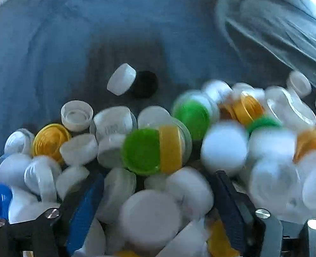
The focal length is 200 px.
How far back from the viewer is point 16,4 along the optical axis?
1.178 feet

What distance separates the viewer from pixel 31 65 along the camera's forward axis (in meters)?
0.21

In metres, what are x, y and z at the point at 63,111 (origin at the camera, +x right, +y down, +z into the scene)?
(-0.079, -0.014, 0.150)

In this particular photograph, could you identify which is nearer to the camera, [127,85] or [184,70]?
[127,85]

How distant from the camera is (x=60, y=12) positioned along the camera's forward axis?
27.9 cm

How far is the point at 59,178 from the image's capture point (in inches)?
4.34

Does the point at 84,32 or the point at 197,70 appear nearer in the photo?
the point at 197,70

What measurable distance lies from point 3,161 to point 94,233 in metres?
0.09

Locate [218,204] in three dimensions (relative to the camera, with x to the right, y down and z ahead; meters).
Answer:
(0.031, 0.039, 0.090)

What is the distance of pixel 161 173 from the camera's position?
0.11 metres

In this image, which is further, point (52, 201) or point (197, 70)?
point (197, 70)

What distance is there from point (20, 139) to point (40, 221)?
99 millimetres

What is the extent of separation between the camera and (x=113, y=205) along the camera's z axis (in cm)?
9.9

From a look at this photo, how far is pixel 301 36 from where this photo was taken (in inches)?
9.22

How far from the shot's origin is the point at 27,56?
0.724 feet

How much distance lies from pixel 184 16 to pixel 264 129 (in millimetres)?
217

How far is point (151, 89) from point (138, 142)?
0.08 meters
